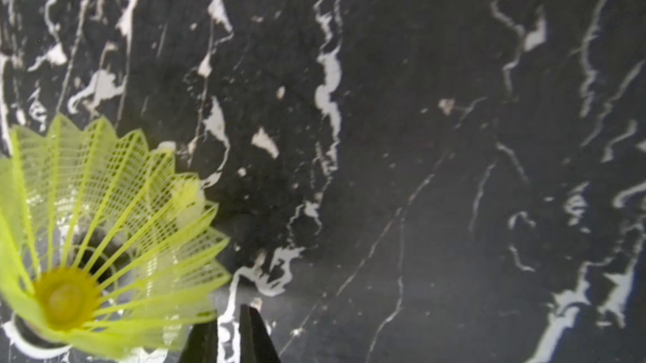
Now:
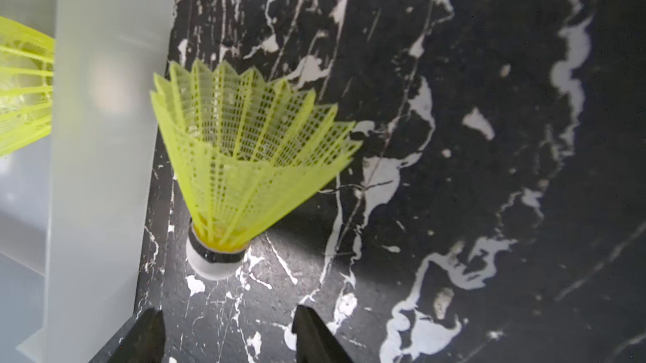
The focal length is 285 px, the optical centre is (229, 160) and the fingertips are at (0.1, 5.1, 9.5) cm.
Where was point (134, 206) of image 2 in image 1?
out of view
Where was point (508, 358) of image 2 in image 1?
[308, 350]
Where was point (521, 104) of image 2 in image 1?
[295, 124]
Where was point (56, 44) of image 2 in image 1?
out of view
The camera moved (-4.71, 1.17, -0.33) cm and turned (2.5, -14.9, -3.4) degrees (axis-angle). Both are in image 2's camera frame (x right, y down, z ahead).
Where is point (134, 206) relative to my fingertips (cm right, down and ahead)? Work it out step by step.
In image 1: out of view, so can't triangulate
Depth ≈ 13.7 cm
Right of the camera = (x - centre x) × depth / focal length = (134 - 229) × 13.7 / 285 = -4.6 cm
Down from the camera = (y - centre y) × depth / focal length = (206 - 160) × 13.7 / 285 = 2.2 cm
Offset = (right, down, depth) - fingertips = (-4.6, 2.2, 13.7) - (0.1, 5.1, 9.5) = (-4.7, -2.9, 4.2) cm
Would closing now pinch that exact spot? no
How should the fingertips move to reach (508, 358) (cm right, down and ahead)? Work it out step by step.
In image 1: (308, 350)
Lens distortion: small
Without the rotation = (308, 350) rotated by (-2.5, 14.9, 3.4) degrees = (386, 399)
Parallax in x = 386 - 508 = -122 px
Pixels from centre = 386 - 229 = 157 px
Depth = (focal length × move right - pixels from centre × move ahead) / parallax = (285 × (-4.71) - 157 × (-0.33)) / (-122) = (-1342.35 - (-51.81)) / (-122) = -1290.54 / (-122) = 10.6 cm
Right of the camera ≈ 10.4 cm
Down from the camera ≈ 6.9 cm
Offset = (right, down, depth) - fingertips = (10.4, 6.9, 10.6) - (0.1, 5.1, 9.5) = (10.3, 1.8, 1.1) cm
Would closing now pinch that exact spot? no
